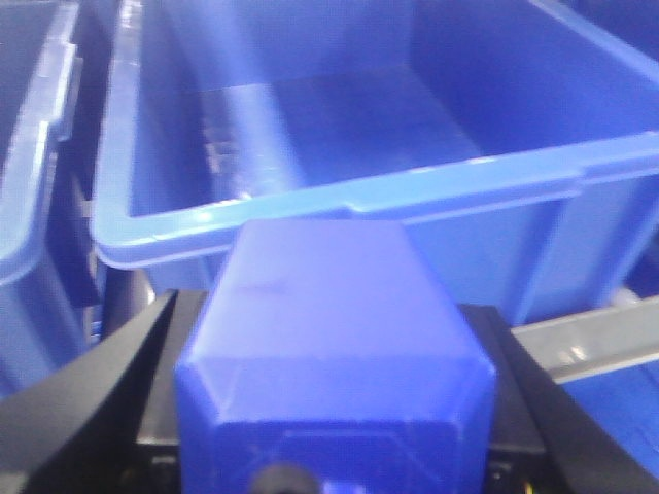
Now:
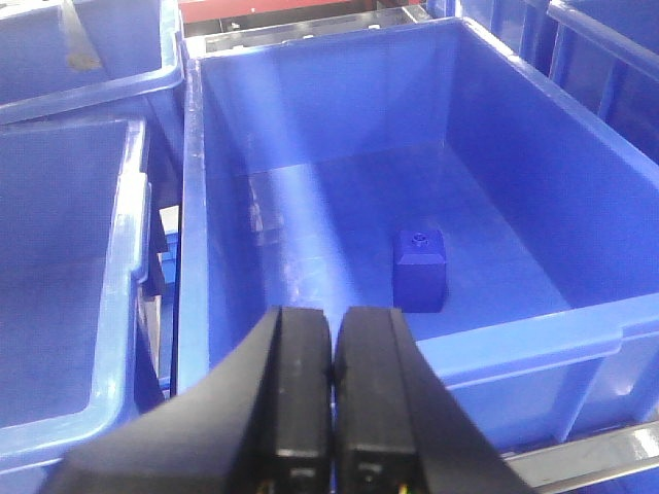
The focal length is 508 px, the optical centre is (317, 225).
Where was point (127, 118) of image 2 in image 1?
[60, 1]
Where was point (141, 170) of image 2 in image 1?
[71, 41]
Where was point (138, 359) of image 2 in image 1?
[60, 226]
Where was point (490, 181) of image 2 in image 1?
[452, 97]
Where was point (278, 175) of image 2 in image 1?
[233, 93]
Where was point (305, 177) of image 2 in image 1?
[261, 95]
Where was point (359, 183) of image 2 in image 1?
[318, 102]
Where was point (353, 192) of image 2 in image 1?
[311, 111]
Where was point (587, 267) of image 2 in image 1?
hidden
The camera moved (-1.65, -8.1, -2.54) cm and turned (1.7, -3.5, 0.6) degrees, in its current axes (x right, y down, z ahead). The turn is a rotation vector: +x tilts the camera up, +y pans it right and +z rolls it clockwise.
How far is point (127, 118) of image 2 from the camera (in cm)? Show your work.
Match in image 1: (60, 1)
Lens distortion: small
With the camera's turn undone = (60, 1) rotated by (-1.7, 3.5, -0.6) degrees = (99, 27)
Shift in y = 27 - 118 = -91 px
Pixels from centre = 27 - 225 = -198 px
Depth = (focal length * move down - pixels from centre * move ahead) / shift = (508 * (-8.1) - (-198) * (-2.54)) / (-91) = (-4114.8 - 502.92) / (-91) = -4617.72 / (-91) = 50.7 cm
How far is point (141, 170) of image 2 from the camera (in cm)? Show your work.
Match in image 1: (71, 41)
Lens distortion: small
With the camera's turn undone = (71, 41) rotated by (-1.7, 3.5, -0.6) degrees = (109, 65)
Shift in y = 65 - 170 = -105 px
Pixels from centre = 65 - 225 = -160 px
Depth = (focal length * move down - pixels from centre * move ahead) / shift = (508 * (-8.1) - (-160) * (-2.54)) / (-105) = (-4114.8 - 406.4) / (-105) = -4521.2 / (-105) = 43.1 cm
